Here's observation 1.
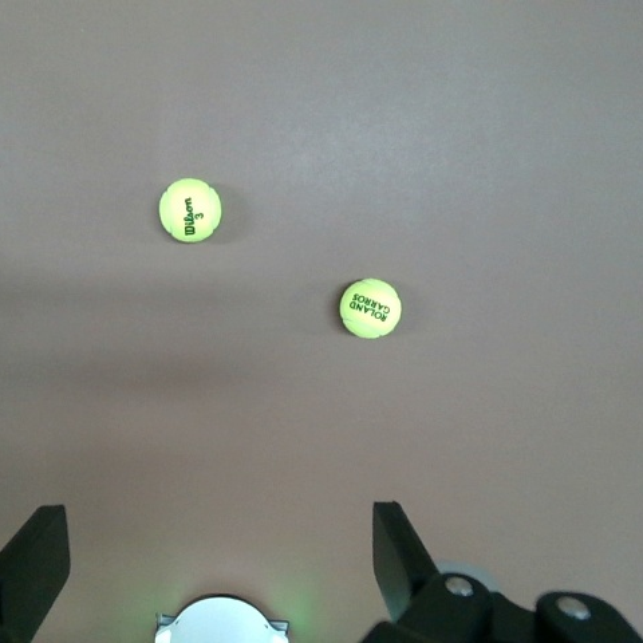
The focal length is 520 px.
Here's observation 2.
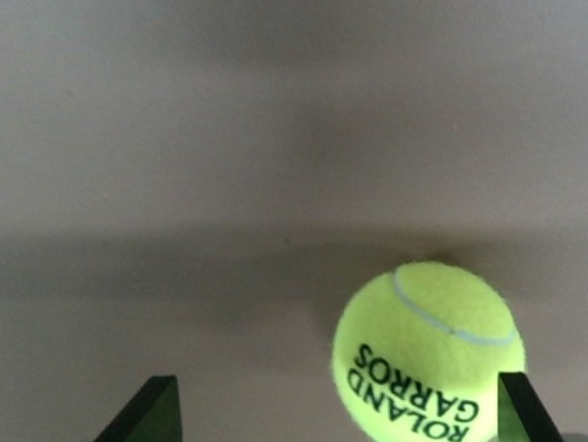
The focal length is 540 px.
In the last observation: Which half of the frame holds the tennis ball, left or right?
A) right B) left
A
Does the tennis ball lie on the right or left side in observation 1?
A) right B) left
B
